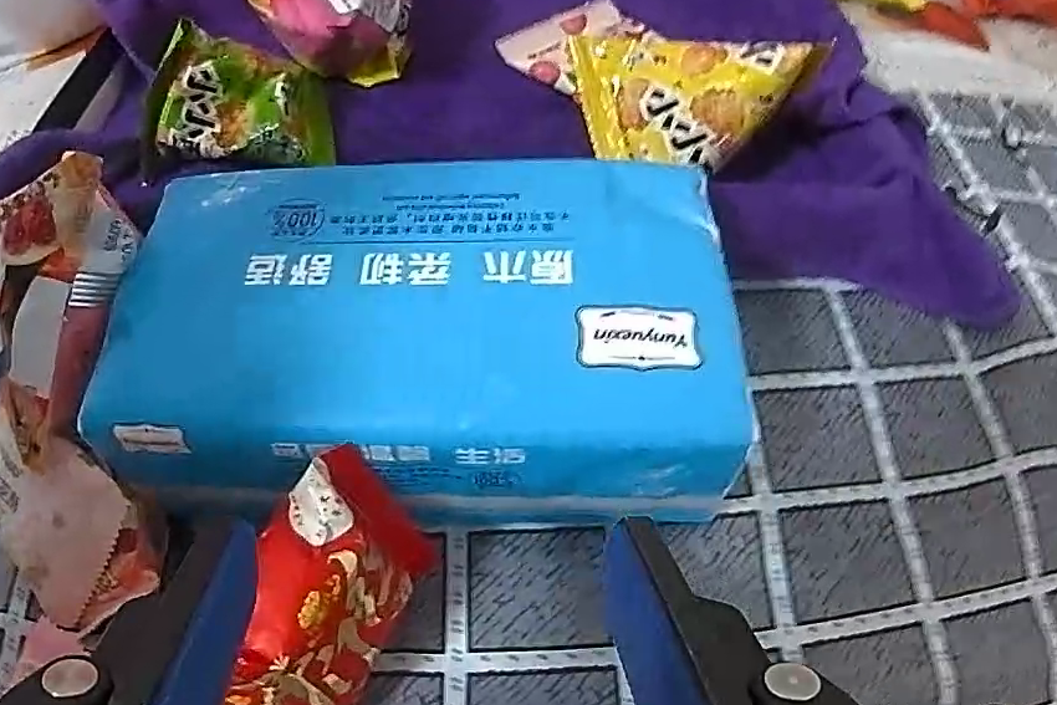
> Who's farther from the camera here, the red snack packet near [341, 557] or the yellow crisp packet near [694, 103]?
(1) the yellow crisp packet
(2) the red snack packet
(1) the yellow crisp packet
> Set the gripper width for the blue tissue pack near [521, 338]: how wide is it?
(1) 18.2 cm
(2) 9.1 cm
(2) 9.1 cm
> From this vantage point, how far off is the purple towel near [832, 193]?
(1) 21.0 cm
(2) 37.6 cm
(1) 21.0 cm
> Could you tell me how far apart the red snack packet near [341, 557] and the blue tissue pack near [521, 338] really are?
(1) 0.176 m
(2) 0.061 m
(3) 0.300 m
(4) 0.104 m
(2) 0.061 m
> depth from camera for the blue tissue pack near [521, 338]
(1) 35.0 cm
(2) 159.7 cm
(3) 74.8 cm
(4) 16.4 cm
(4) 16.4 cm
